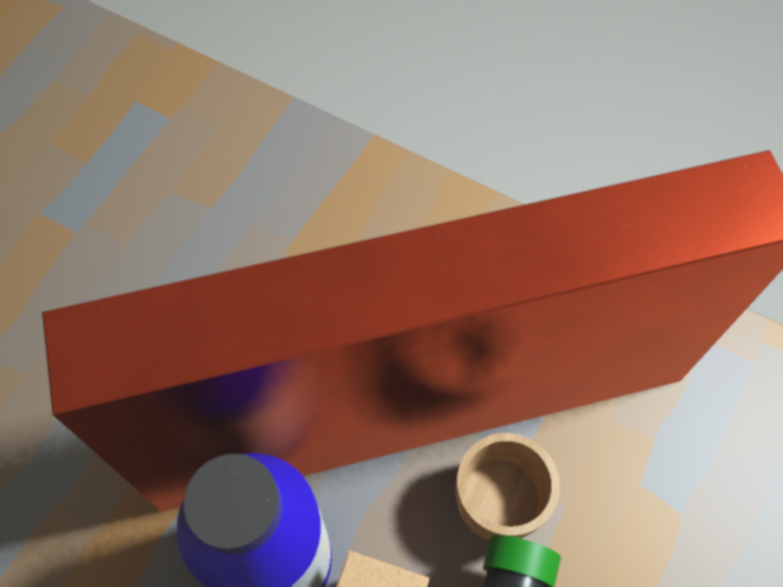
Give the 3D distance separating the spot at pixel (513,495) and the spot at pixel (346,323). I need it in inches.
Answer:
6.3 in
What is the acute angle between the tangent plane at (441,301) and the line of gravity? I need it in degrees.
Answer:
90°
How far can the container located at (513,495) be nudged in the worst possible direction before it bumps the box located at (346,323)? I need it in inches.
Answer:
0.5 in
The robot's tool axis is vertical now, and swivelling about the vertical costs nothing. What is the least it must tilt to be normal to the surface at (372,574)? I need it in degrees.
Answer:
0°
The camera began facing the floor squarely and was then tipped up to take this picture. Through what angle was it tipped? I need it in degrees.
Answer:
25°
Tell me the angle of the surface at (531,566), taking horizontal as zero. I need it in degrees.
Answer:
10°
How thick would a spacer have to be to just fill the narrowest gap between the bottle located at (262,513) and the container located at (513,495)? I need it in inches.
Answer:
2.3 in
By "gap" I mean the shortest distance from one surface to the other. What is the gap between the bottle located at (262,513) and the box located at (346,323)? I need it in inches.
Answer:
0.3 in
